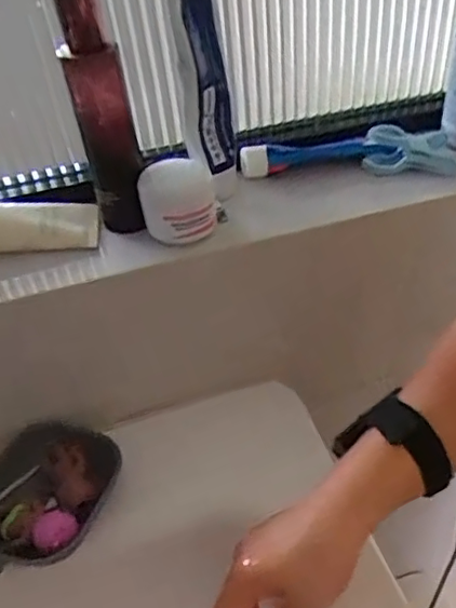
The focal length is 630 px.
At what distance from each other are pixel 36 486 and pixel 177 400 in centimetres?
14.6

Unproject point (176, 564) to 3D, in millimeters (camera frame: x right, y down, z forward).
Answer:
(-47, 234, 544)

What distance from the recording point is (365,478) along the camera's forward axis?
1.258ft

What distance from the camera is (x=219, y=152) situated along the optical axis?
21.39 inches

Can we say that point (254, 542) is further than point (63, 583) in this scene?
No

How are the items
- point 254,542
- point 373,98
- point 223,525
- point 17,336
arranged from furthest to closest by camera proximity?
point 373,98 > point 223,525 > point 17,336 > point 254,542

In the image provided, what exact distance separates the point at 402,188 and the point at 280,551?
0.323 m

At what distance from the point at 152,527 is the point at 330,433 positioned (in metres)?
0.217

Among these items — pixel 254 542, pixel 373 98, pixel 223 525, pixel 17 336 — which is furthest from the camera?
pixel 373 98

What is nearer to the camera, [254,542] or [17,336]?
[254,542]

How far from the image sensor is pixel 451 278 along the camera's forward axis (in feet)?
1.935

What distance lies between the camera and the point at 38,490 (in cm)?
51.8

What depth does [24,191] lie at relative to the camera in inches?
22.31

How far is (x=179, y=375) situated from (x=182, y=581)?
189mm

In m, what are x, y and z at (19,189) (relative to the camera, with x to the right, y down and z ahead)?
(-0.173, -0.092, 0.566)

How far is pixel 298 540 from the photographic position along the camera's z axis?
1.263ft

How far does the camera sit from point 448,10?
1.899ft

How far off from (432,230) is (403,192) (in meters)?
0.046

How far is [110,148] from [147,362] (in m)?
0.174

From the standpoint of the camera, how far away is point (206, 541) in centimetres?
55.0

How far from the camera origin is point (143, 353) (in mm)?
550

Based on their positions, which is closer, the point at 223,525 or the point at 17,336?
the point at 17,336

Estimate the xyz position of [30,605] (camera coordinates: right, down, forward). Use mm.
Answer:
(-167, 253, 512)
